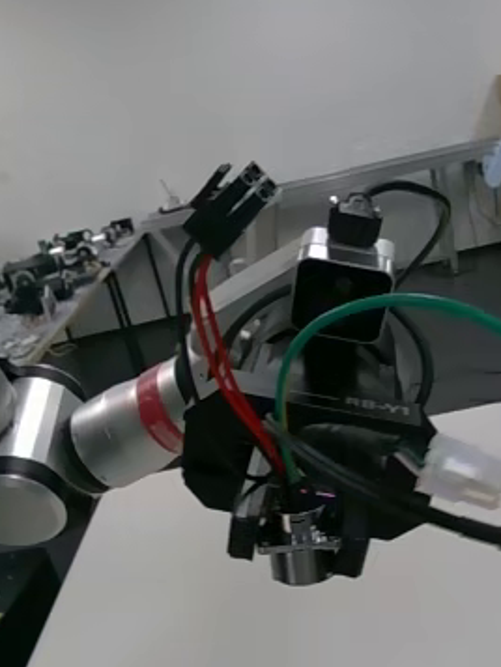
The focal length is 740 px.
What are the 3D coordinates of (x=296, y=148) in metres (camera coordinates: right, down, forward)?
(0.304, -1.171, 4.908)

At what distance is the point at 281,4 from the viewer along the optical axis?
4.716 m

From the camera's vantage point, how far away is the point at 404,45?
187.16 inches

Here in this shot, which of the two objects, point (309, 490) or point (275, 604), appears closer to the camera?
point (309, 490)

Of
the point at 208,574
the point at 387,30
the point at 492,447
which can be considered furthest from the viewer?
the point at 387,30

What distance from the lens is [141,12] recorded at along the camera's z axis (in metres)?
4.745

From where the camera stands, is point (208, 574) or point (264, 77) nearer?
point (208, 574)

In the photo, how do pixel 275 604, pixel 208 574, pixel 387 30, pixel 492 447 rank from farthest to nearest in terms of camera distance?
pixel 387 30, pixel 492 447, pixel 208 574, pixel 275 604

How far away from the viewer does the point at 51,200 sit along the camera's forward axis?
502.2 cm

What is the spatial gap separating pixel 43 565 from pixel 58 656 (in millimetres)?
1418

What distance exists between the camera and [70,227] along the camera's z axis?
5063mm

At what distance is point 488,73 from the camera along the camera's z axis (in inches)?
187.98

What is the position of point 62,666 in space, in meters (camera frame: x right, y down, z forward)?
(-0.220, 0.387, 0.827)

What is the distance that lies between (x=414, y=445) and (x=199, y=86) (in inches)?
189.00

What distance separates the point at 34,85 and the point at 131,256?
1165 millimetres

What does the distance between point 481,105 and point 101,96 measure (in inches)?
94.06

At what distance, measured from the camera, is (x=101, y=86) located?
4.850 metres

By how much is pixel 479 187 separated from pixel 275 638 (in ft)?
15.243

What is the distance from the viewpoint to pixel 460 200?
16.403ft

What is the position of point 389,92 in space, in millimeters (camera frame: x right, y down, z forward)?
(887, -1506, 4816)

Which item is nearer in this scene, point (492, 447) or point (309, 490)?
point (309, 490)

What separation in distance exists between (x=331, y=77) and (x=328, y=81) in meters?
0.032

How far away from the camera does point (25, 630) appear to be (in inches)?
78.45
